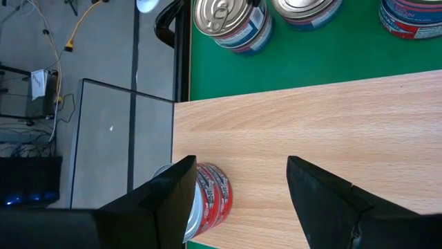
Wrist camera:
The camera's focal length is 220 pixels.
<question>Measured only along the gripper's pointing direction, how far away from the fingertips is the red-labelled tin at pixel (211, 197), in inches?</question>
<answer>around 3.9 in</answer>
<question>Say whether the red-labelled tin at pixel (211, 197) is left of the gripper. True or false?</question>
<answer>true</answer>
